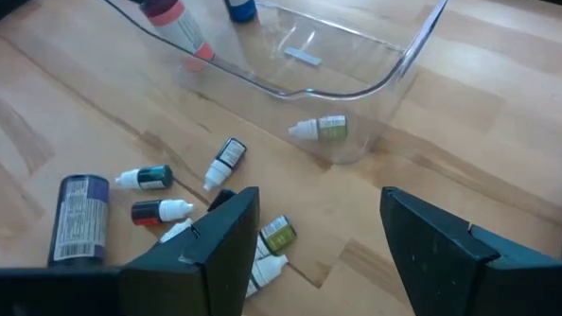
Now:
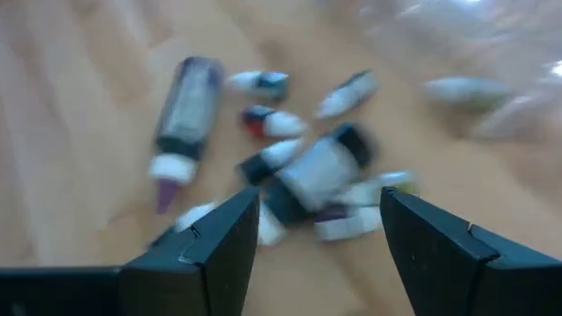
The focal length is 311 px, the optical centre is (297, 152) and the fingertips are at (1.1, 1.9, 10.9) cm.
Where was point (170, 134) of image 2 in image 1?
[64, 257]
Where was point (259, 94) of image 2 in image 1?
[144, 188]
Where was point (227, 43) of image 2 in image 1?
[106, 149]
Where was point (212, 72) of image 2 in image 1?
[93, 183]
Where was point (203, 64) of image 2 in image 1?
[80, 180]
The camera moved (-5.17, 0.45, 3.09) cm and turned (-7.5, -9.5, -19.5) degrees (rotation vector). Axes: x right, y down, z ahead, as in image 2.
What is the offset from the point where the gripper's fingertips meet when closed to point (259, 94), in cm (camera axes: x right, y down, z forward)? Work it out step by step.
In image 1: (144, 188)
Lens distortion: small
With the camera's turn undone = (144, 188) rotated by (7.5, 9.5, 19.5) degrees = (206, 105)
Parallax in x = 206 - 259 = -53 px
Pixels from centre = 206 - 297 = -91 px
Depth = (focal length · move right - pixels from centre · move ahead) / parallax = (311 · (-5.17) - (-91) · 3.09) / (-53) = (-1607.87 - (-281.19)) / (-53) = -1326.68 / (-53) = 25.0 cm
Right of the camera = (x - centre x) · depth / focal length = (259 - 297) · 25.0 / 311 = -3.1 cm
Down from the camera = (y - centre y) · depth / focal length = (94 - 152) · 25.0 / 311 = -4.7 cm
Offset = (right, down, depth) - fingertips = (-3.1, -4.7, 25.0) - (1.1, 1.9, 10.9) = (-4.2, -6.6, 14.1) cm
Would closing now pinch that exact spot? no
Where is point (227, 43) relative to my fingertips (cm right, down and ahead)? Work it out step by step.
In image 1: (106, 149)
Lens distortion: small
With the camera's turn undone = (106, 149) rotated by (7.5, 9.5, 19.5) degrees = (184, 59)
Parallax in x = 184 - 227 = -43 px
Pixels from centre = 184 - 297 = -113 px
Depth = (focal length · move right - pixels from centre · move ahead) / parallax = (311 · (-5.17) - (-113) · 3.09) / (-43) = (-1607.87 - (-349.17)) / (-43) = -1258.7 / (-43) = 29.3 cm
Right of the camera = (x - centre x) · depth / focal length = (227 - 297) · 29.3 / 311 = -6.6 cm
Down from the camera = (y - centre y) · depth / focal length = (43 - 152) · 29.3 / 311 = -10.3 cm
Offset = (right, down, depth) - fingertips = (-6.6, -10.3, 29.3) - (1.1, 1.9, 10.9) = (-7.7, -12.2, 18.4) cm
Would closing now pinch that exact spot? no
